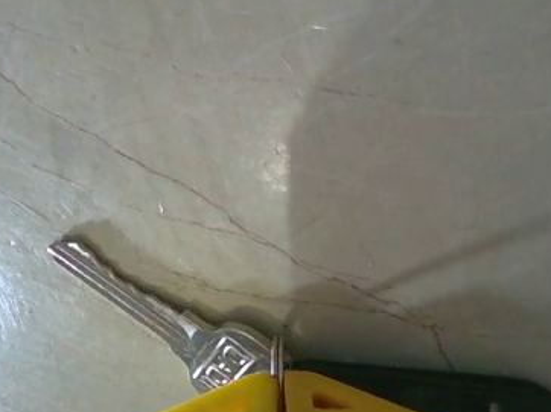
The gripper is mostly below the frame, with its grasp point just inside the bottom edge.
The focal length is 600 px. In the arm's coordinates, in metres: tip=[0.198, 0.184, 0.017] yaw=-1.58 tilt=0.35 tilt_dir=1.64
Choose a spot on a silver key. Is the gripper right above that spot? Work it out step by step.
Silver key: at (226, 353)
Going straight down, the gripper lands at: (301, 361)
Offset right in the picture ≈ -0.014 m
Offset up in the picture ≈ -0.001 m
Picture right, in the arm's axes = (cos(yaw), sin(yaw)) = (cos(-1.58), sin(-1.58)) = (-0.009, -1.000)
Picture up, in the arm's axes = (-sin(yaw), cos(yaw)) = (1.000, -0.009)
Move = offset right × picture right + offset up × picture up = -0.014 × (-0.009, -1.000) + (-0.001) × (1.000, -0.009) = (-0.001, 0.014) m
New position = tip + move = (0.198, 0.184) + (-0.001, 0.014) = (0.197, 0.198) m
Length of the move = √((-0.001)² + 0.014²) = 0.014 m
Lined up (within 0.02 m)? 0.014 < 0.02, so yes
